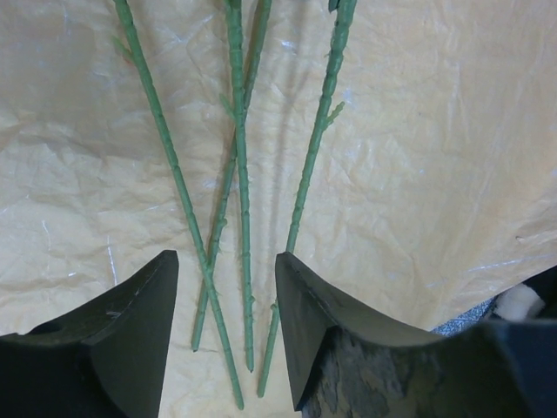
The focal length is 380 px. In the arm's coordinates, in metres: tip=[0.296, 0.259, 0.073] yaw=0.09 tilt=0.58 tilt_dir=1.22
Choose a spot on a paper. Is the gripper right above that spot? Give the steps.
Paper: at (20, 206)
Spot straight below the gripper: (195, 205)
Offset right in the picture ≈ -0.087 m
Offset up in the picture ≈ 0.009 m
Picture right, in the arm's axes = (cos(yaw), sin(yaw)) = (cos(0.09), sin(0.09)) = (0.996, 0.090)
Picture up, in the arm's axes = (-sin(yaw), cos(yaw)) = (-0.090, 0.996)
Move = offset right × picture right + offset up × picture up = -0.087 × (0.996, 0.090) + 0.009 × (-0.090, 0.996) = (-0.087, 0.001) m
Target = tip + move = (0.296, 0.259) + (-0.087, 0.001) = (0.209, 0.260) m
Length of the move = √((-0.087)² + 0.001²) = 0.087 m
Lined up (within 0.02 m)? 0.087 ≥ 0.02, so no
